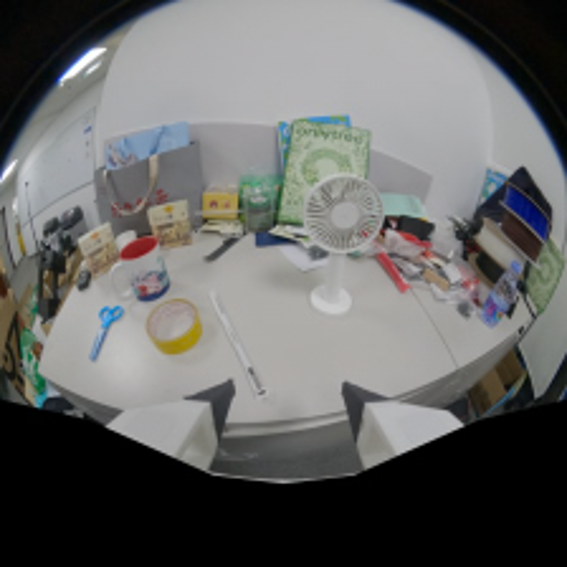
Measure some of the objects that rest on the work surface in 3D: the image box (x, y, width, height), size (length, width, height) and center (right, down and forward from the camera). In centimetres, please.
1. yellow tape roll: [147, 299, 55, 55]; [9.5, 8.8, 3.2]; [-16.7, 6.3, 29.7] cm

